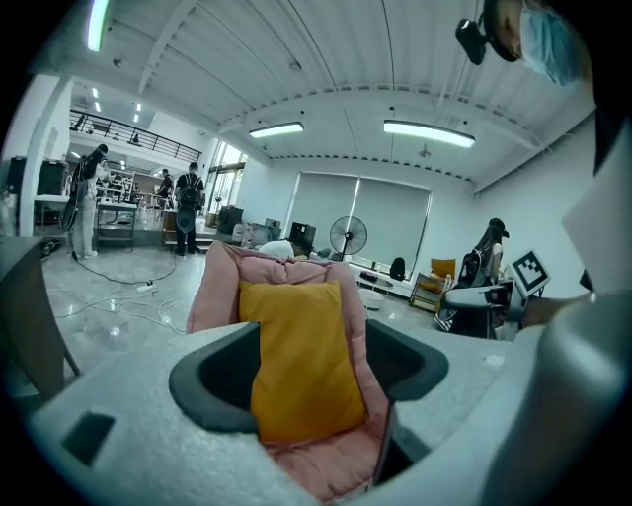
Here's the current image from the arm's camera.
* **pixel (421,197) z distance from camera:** 2.94 m
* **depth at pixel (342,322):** 0.49 m
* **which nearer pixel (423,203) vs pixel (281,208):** Pixel (423,203)
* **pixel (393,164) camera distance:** 3.01 m
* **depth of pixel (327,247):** 3.87 m
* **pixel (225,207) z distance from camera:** 4.18 m
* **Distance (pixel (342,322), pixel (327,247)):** 3.40 m
